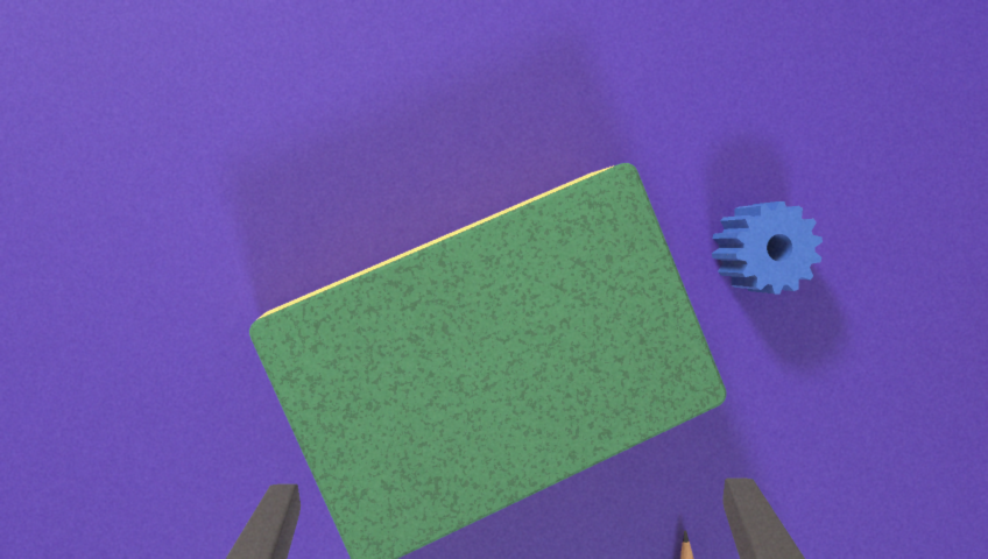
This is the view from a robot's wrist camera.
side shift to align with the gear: Right by 87 mm.
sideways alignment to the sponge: Left by 5 mm.
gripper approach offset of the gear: 154 mm.
